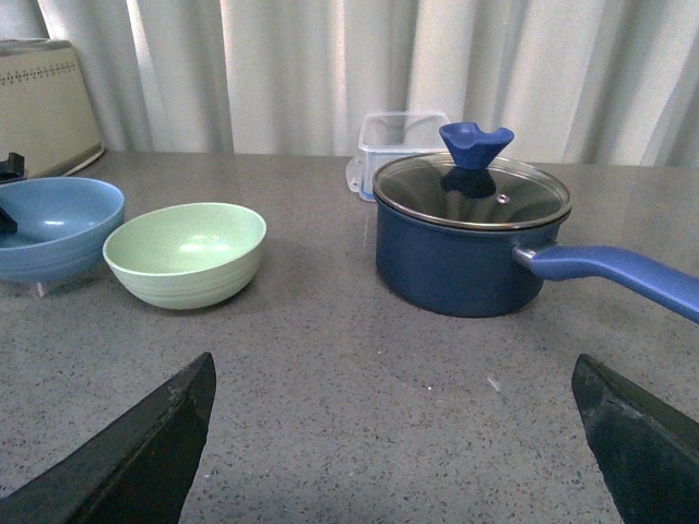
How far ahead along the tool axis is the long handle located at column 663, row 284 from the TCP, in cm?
13.2 cm

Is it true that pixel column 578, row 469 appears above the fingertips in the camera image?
No

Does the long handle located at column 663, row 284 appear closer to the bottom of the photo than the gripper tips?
No

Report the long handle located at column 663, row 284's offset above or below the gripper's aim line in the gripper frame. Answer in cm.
Down 6.2 cm

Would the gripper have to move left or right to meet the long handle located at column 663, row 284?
Right

